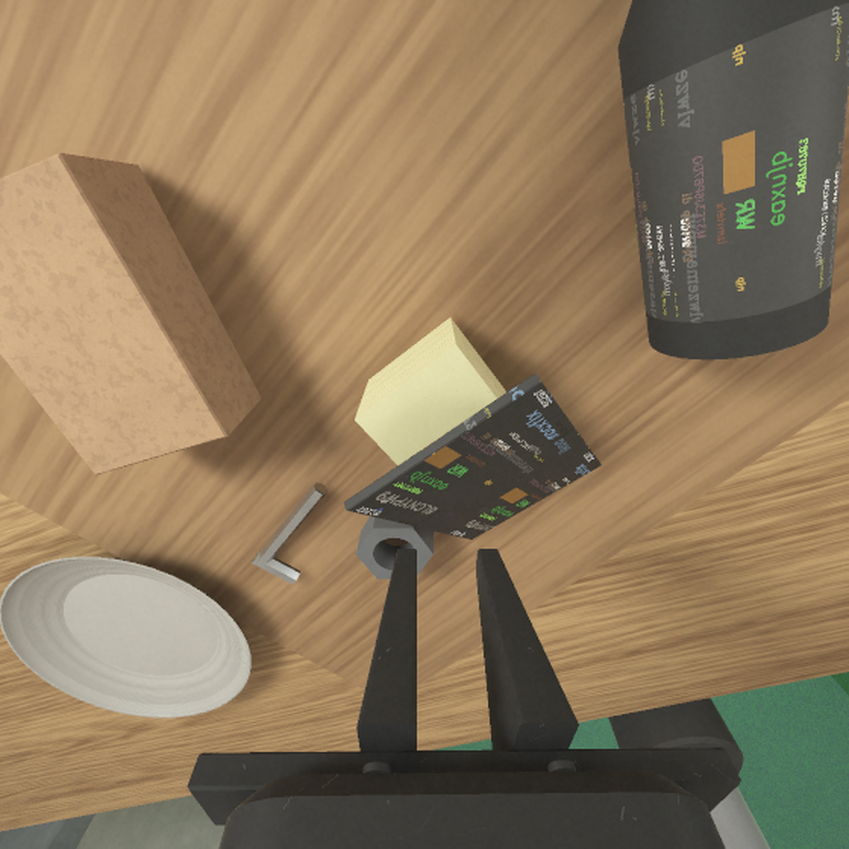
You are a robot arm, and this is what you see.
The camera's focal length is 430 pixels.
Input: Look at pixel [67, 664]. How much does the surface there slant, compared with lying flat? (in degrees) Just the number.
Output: 26
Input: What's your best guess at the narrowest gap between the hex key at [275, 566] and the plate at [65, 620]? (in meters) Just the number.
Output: 0.033
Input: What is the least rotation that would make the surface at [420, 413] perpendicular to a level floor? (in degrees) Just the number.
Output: 90
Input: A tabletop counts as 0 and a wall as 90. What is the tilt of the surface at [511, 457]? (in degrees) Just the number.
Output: 35
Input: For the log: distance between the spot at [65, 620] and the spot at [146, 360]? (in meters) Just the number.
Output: 0.249
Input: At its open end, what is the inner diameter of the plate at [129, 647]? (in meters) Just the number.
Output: 0.159
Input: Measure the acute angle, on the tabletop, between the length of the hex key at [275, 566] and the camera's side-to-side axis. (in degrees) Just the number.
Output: 52
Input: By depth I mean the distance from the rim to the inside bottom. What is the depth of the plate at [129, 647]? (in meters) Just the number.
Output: 0.014
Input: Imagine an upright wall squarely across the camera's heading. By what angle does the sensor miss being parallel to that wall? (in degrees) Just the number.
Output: 63
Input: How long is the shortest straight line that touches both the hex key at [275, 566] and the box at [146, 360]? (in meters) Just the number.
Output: 0.056
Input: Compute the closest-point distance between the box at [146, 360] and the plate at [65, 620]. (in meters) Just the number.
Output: 0.081
